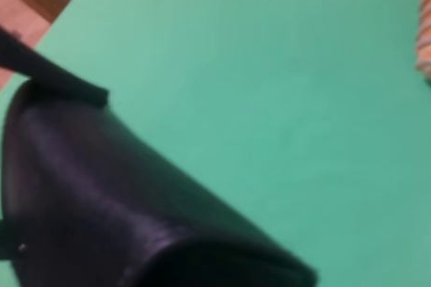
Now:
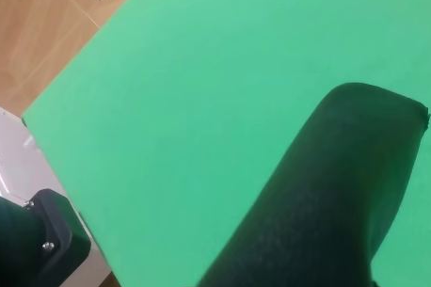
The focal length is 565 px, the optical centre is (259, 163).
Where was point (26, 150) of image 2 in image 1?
out of view
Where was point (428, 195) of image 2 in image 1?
[333, 224]
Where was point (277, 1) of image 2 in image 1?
[174, 50]
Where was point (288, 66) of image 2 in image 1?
[191, 113]
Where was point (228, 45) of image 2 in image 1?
[130, 98]
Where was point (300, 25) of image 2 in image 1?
[199, 72]
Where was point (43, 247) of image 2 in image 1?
out of view
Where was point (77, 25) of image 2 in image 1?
out of view
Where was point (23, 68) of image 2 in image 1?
out of view
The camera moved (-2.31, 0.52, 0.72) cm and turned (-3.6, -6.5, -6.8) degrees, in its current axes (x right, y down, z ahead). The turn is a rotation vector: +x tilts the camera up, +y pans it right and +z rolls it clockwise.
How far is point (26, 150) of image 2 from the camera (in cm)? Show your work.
In image 1: out of view, so can't triangulate
Depth ≈ 161.6 cm
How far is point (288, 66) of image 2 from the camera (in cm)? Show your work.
In image 1: (191, 113)
Lens distortion: small
With the camera's turn undone = (191, 113) rotated by (3.6, 6.5, 6.8) degrees = (264, 74)
Disparity in x = 264 - 288 = -24 px
Pixels from centre = 264 - 259 = 5 px
Depth = (focal length · move right - pixels from centre · move ahead) / disparity = (565 · (-2.31) - 5 · 0.72) / (-24) = (-1305.15 - 3.6) / (-24) = -1308.75 / (-24) = 54.5 cm
